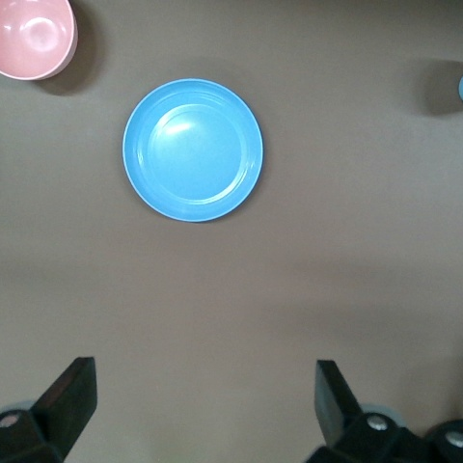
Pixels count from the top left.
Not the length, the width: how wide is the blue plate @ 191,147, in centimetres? 20 centimetres
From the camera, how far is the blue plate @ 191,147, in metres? 0.54 metres
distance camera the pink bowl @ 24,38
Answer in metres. 0.51 metres
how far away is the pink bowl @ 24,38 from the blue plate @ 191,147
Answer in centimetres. 27 centimetres
